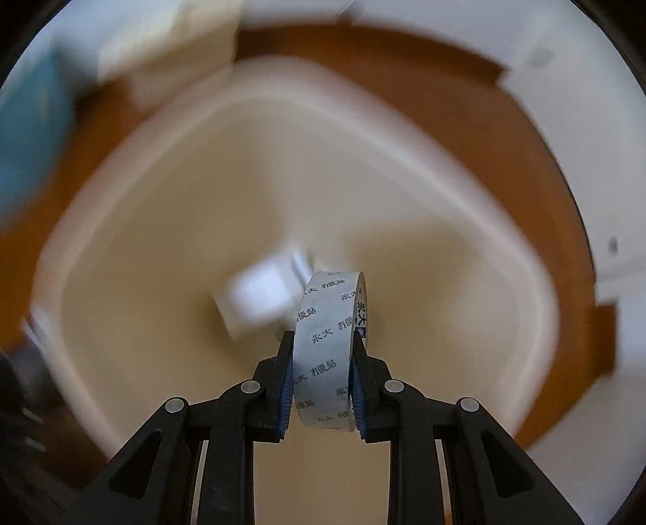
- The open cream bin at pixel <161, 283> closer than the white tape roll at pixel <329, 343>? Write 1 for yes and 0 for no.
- 0
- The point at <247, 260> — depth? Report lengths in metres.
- 0.339 metres.
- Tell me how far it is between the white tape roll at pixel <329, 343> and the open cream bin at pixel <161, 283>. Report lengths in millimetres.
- 330 millimetres.
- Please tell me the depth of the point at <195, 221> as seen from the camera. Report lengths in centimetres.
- 34.4 centimetres.
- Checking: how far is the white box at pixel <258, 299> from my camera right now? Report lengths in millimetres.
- 328 millimetres.
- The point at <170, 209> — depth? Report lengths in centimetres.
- 34.4 centimetres.
